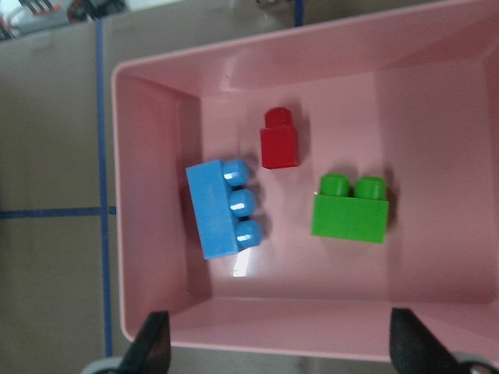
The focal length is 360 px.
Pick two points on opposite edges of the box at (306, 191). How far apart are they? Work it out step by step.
True size ~ 24.0 cm
Edge pixels: (306, 26), (306, 354)
Size in pixels = 354 - 26 = 328 px
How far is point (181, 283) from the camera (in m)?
0.39
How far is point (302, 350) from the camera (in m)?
0.27
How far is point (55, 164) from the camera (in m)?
0.46
